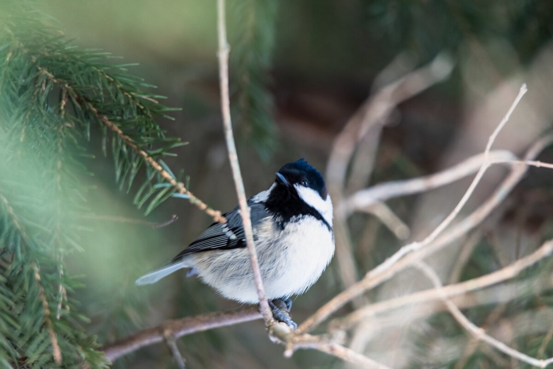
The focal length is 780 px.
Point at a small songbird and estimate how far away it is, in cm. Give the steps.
Pixel: (273, 240)
Edges: (139, 284), (330, 203)
Apparent size = sqrt((330 - 139)^2 + (284 - 203)^2) = 207 px
True size: about 10.5 cm
Distance from the camera = focal length * true size / apparent size = 780 * 10.5 / 207 = 39.6 cm
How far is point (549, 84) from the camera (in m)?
0.52
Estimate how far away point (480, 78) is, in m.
0.52
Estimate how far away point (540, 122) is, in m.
0.53
